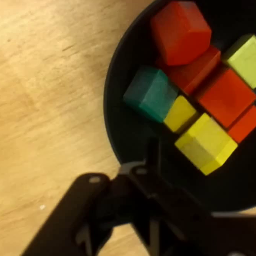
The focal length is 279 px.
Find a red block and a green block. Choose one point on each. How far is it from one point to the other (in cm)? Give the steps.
Red block: at (229, 97), depth ≈ 22.5 cm
Green block: at (151, 93), depth ≈ 21.6 cm
Offset in the image plane ≈ 6.2 cm
Depth offset = 22.5 − 21.6 = 0.9 cm
Straight-line distance = √(offset in the image plane² + depth offset²) = √(6.2² + 0.9²) = 6.3 cm
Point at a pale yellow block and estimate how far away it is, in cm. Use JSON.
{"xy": [253, 61], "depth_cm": 21.6}
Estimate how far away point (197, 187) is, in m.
0.241
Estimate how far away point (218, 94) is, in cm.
22.3
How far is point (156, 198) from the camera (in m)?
0.094
